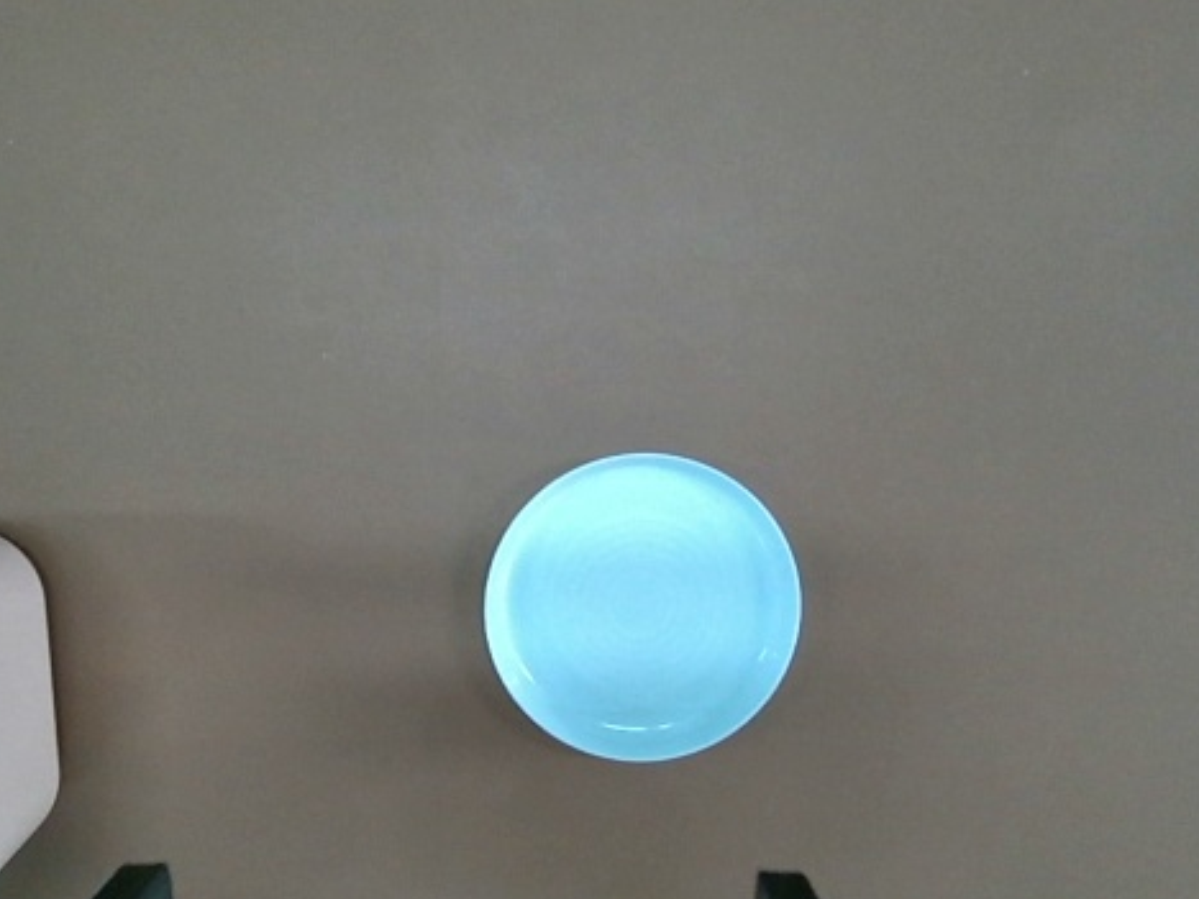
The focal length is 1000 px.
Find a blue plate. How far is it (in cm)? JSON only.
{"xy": [644, 582], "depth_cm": 59.2}
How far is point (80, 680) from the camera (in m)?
0.606
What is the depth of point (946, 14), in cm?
54.9
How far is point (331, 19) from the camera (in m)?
0.548
